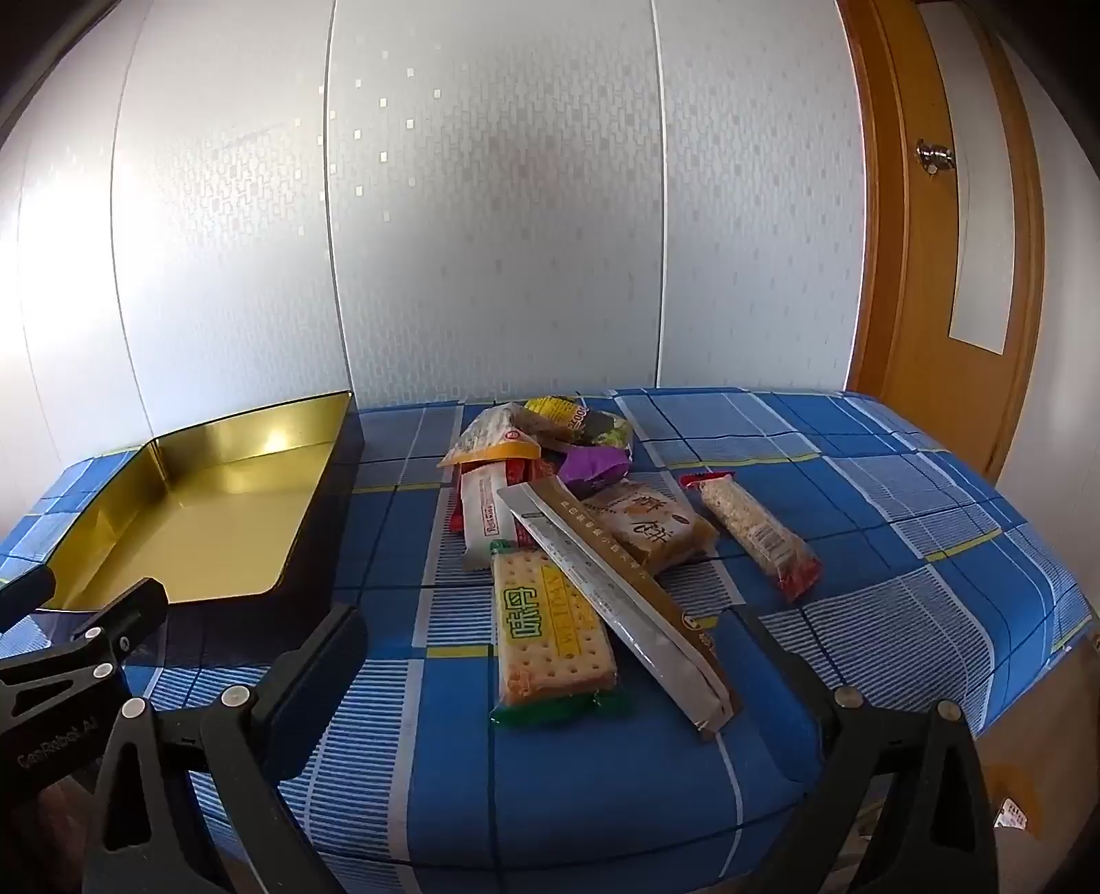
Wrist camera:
Q: Going straight to the cracker pack from the cereal bar seen at (756, 536), does the wrist move toward the image's left or right side?
A: Left
Q: If someone said the cracker pack is farther from the camera than the purple wrapper, would they be wrong or right?
A: Wrong
Q: To narrow the gap between the cracker pack and the cereal bar seen at (756, 536) by nudging only the cereal bar seen at (756, 536), which side of the cereal bar seen at (756, 536) do you touch, left or right, in the camera's view?
A: Right
